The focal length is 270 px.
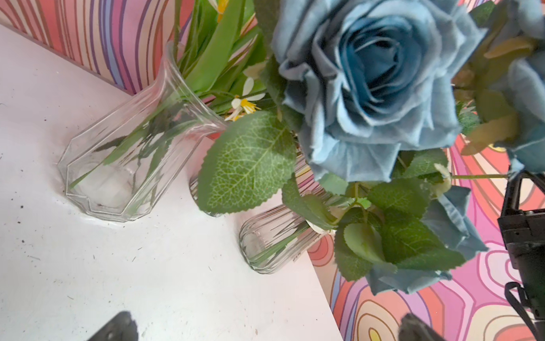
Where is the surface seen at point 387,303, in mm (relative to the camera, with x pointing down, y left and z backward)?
(305, -279, -653)

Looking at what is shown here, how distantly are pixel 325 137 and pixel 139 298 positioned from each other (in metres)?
0.273

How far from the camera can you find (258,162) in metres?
0.119

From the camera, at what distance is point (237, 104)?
0.666ft

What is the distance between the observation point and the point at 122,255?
0.941ft

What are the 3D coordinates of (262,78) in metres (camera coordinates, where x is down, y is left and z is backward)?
(-0.036, 0.004, -0.113)

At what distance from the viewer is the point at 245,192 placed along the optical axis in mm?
121

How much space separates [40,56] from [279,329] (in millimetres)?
511

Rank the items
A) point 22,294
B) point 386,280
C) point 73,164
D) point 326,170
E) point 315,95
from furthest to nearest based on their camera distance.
1. point 73,164
2. point 22,294
3. point 386,280
4. point 326,170
5. point 315,95

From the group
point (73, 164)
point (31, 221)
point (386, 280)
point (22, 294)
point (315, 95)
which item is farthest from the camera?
point (73, 164)

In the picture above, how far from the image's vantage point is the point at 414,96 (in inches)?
4.23

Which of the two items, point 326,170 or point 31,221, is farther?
point 31,221

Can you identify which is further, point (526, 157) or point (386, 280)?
point (386, 280)

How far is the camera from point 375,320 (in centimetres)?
65.7

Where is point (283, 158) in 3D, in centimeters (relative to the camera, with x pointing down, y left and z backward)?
(-0.5, -0.5, -12.3)

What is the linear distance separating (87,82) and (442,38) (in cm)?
44.4

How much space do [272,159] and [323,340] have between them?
0.546 metres

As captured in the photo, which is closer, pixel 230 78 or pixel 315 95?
pixel 315 95

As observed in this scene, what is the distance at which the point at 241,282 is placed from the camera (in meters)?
0.428

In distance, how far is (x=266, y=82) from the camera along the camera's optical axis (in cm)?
11.3

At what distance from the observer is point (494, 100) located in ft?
0.474

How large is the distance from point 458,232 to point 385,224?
39mm

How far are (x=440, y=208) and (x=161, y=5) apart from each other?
1.478 feet
